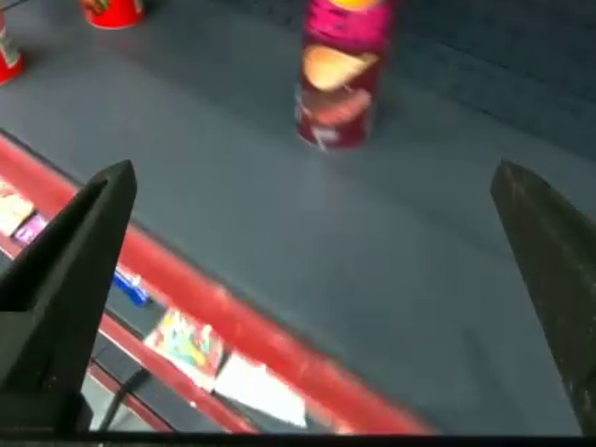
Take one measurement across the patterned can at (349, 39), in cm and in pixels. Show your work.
Real span: about 5.8 cm
Edge pixels: (305, 30), (385, 48)
Apparent span = sqrt((385 - 305)^2 + (48 - 30)^2) = 82 px
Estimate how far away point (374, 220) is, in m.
0.368
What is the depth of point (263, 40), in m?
0.519
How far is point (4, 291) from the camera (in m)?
0.081
